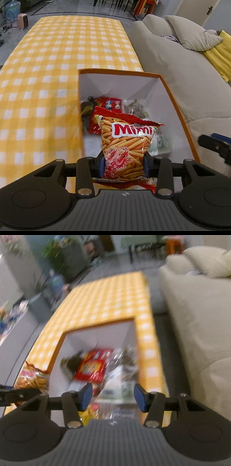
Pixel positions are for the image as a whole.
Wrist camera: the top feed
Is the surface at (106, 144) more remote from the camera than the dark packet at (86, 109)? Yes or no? No
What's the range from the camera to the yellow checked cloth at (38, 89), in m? 0.368m
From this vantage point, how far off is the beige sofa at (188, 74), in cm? 64.5cm
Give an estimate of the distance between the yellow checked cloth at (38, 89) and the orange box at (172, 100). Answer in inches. 15.1in
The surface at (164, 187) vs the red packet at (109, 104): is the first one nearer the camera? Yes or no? Yes
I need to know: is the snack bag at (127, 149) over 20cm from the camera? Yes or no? No
